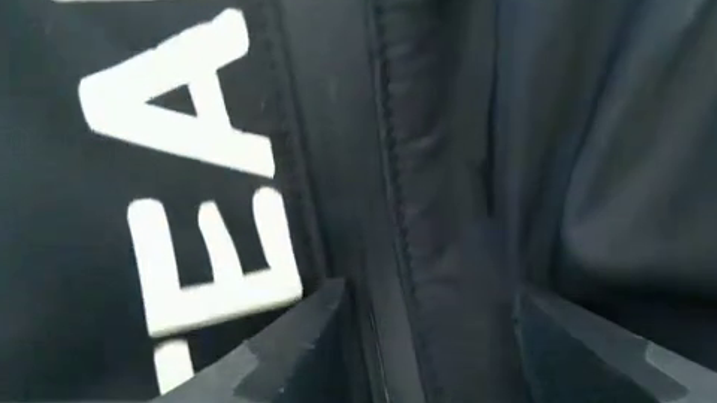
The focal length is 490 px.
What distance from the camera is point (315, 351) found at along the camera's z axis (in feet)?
0.241

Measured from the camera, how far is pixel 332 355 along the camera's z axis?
84 millimetres

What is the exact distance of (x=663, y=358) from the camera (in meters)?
0.066

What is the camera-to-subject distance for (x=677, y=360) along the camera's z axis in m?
0.065

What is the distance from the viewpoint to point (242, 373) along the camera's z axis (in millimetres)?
65
